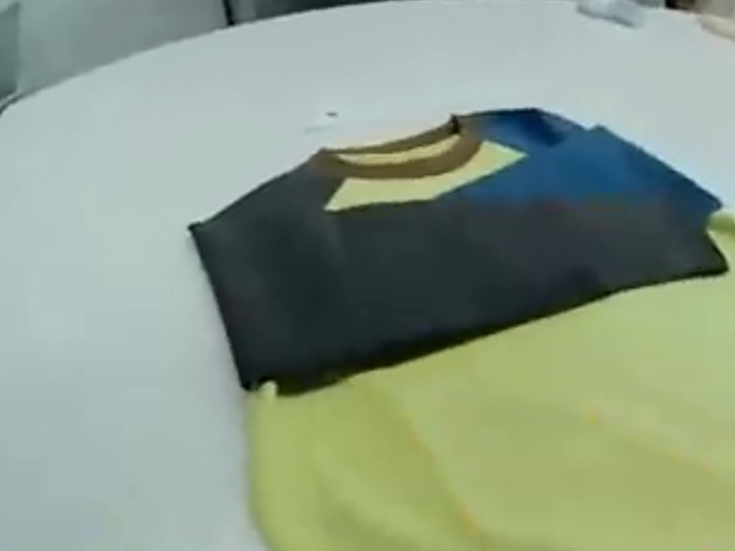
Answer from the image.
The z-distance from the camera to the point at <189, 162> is 42 centimeters.
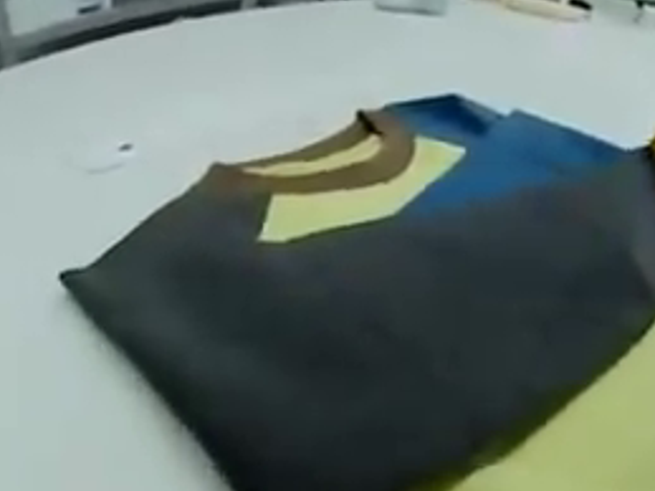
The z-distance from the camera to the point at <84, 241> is 25 centimeters.
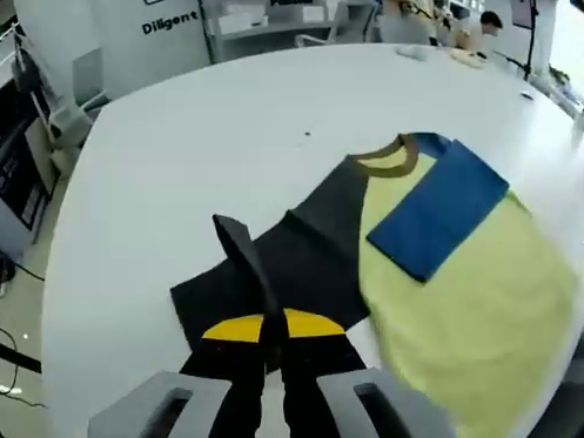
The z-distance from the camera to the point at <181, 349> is 20 centimeters.
